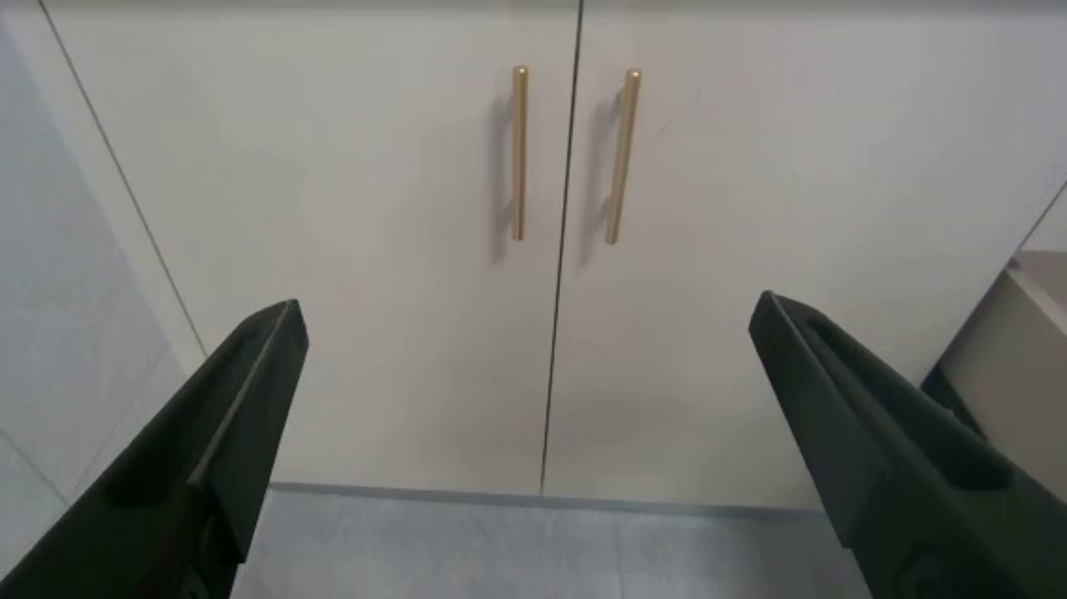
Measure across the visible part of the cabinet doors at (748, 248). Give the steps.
Real size ≈ 39.2 cm
Edge pixels: (565, 243), (1009, 256)
Apparent size = √((1009 - 565)² + (256 - 243)²) = 444 px
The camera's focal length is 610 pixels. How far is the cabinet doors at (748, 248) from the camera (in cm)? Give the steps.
Distance = focal length · real size / apparent size = 610 · 39.2 / 444 = 53.9 cm
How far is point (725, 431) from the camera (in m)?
0.724
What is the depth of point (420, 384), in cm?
69.8
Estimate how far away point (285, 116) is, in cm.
47.9
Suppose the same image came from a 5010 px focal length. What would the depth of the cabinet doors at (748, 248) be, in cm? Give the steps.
Distance = focal length · real size / apparent size = 5010 · 39.2 / 444 = 442.3 cm
